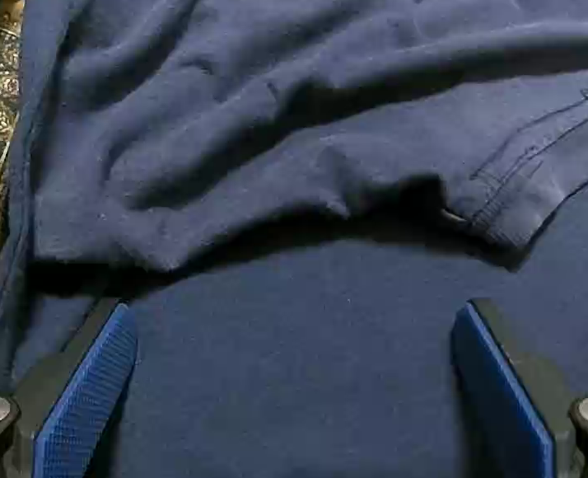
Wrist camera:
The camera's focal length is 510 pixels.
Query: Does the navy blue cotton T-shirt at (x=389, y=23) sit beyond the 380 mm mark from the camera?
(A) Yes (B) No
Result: (B)
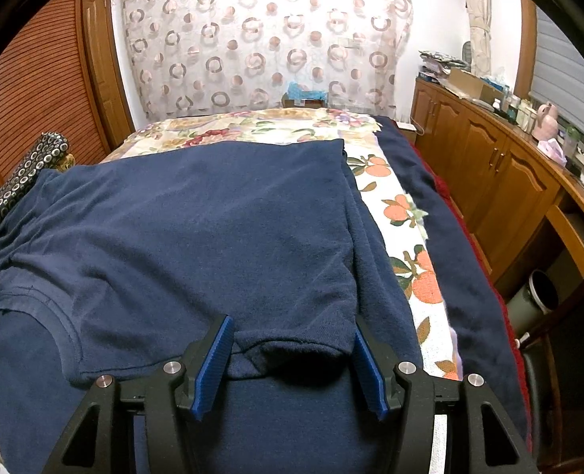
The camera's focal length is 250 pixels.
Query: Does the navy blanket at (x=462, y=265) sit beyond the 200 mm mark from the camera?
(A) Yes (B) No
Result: (A)
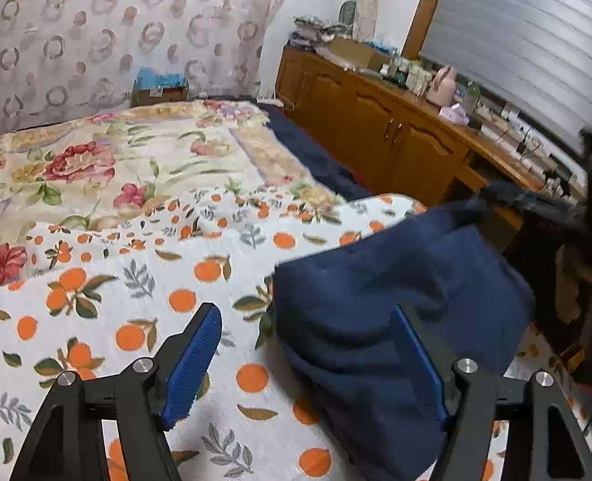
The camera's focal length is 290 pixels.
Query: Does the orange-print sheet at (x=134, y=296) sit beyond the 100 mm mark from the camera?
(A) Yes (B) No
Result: (A)
